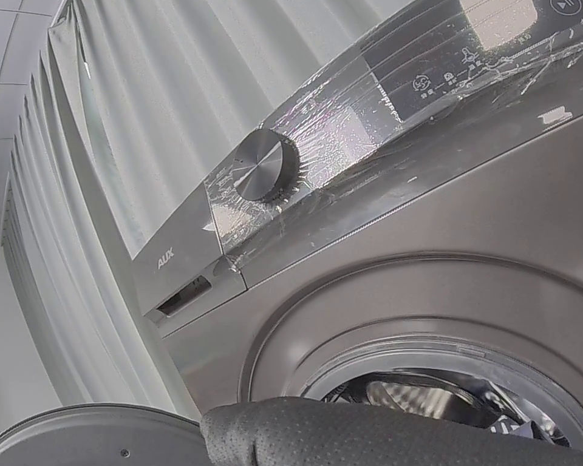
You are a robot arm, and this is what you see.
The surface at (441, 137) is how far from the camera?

18.7 cm

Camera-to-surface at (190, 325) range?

36.5 cm

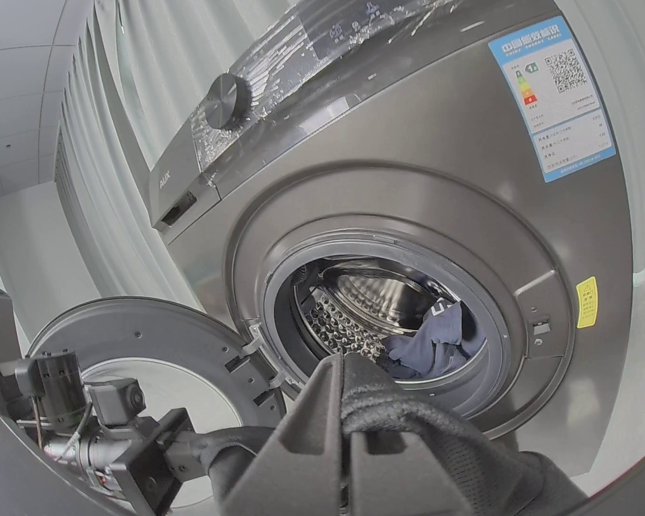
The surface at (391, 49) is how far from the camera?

14.1 cm

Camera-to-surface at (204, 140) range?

26.2 cm

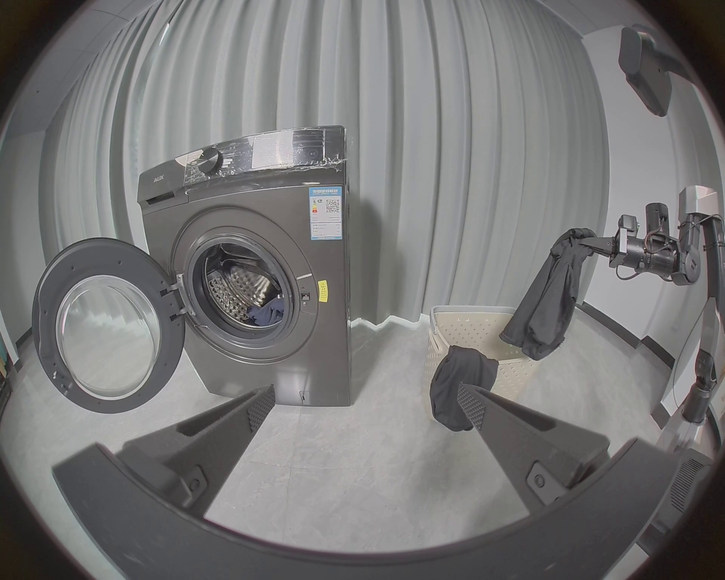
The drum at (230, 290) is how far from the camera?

70.0 cm

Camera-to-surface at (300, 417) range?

61.3 cm

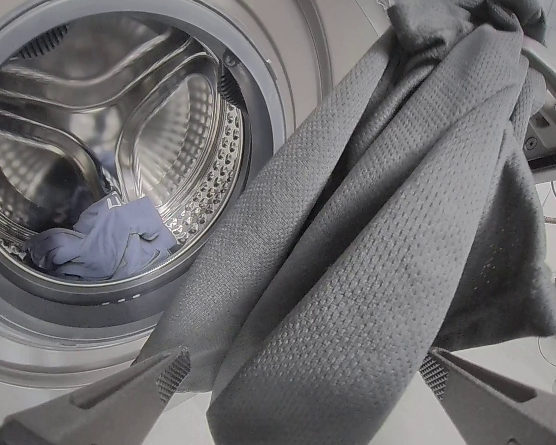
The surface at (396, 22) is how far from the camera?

6.6 cm

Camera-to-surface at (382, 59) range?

7.8 cm

